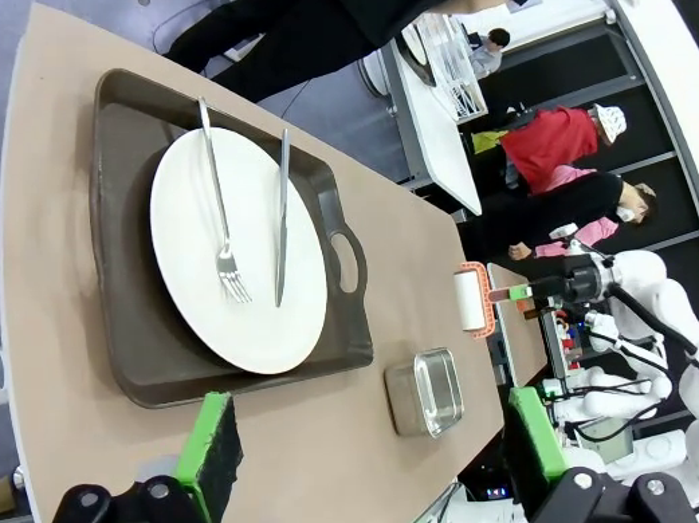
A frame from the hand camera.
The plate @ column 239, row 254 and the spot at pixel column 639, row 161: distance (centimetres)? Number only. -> 435.5
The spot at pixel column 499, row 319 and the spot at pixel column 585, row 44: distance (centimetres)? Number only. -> 338.9
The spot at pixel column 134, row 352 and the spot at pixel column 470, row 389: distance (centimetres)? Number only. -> 83.0
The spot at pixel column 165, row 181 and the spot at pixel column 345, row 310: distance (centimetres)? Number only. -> 31.2
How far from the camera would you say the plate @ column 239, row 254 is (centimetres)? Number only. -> 48.1
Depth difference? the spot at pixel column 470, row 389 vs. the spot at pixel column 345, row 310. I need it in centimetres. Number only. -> 38.8
